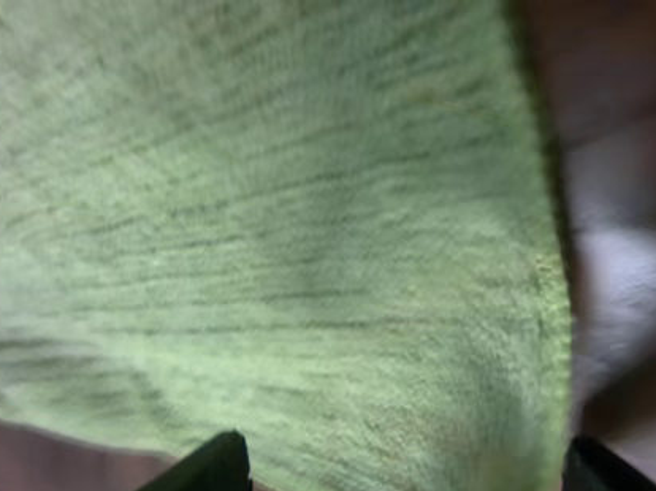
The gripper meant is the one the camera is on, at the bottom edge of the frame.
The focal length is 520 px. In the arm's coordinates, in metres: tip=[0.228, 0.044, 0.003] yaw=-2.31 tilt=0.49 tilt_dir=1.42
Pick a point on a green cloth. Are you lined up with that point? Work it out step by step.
Green cloth: at (228, 232)
Where the gripper would land: (438, 396)
Error right in the image ≈ -0.049 m
Error up in the image ≈ 0.027 m
Image right, in the arm's axes = (cos(yaw), sin(yaw)) = (cos(-2.31), sin(-2.31)) = (-0.674, -0.739)
Image up, in the arm's axes = (-sin(yaw), cos(yaw)) = (0.739, -0.674)
Move = error right × image right + error up × image up = -0.049 × (-0.674, -0.739) + 0.027 × (0.739, -0.674) = (0.053, 0.018) m
Target = tip + move = (0.228, 0.044) + (0.053, 0.018) = (0.281, 0.062) m
Length of the move = √(0.053² + 0.018²) = 0.056 m
Lined up (within 0.02 m)? 0.056 ≥ 0.02, so no
